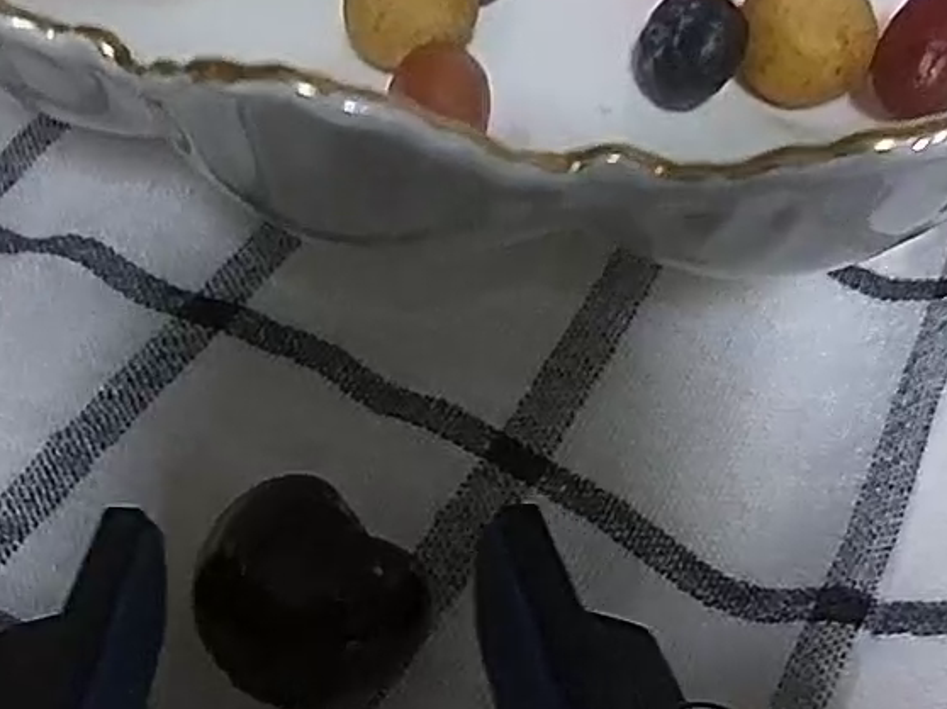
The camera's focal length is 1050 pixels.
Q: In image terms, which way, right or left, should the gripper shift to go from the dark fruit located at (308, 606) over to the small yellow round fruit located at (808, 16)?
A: Right.
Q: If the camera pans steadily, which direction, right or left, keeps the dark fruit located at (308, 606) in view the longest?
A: Left.
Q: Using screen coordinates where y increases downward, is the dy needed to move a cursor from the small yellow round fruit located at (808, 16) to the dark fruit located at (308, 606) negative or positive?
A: Positive.
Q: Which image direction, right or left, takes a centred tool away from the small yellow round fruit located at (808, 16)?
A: Left.
